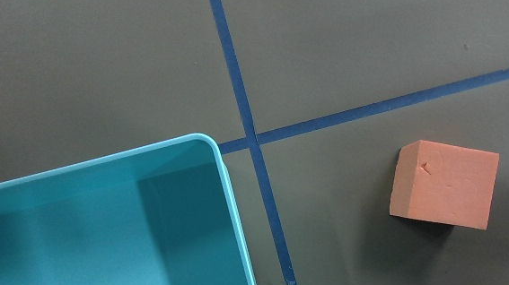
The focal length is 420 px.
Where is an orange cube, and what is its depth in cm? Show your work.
Position in the image: (443, 183)
Endpoints: (395, 175), (492, 192)
Size in pixels = √((492 − 395)² + (192 − 175)²) = 98 px
Real size ≈ 7.7 cm
Depth = focal length × real size ÷ size in pixels = 420 × 7.7 ÷ 98 = 33.0 cm
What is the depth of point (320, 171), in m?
0.375
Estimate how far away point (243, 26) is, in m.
0.368
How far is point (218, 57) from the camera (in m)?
0.368
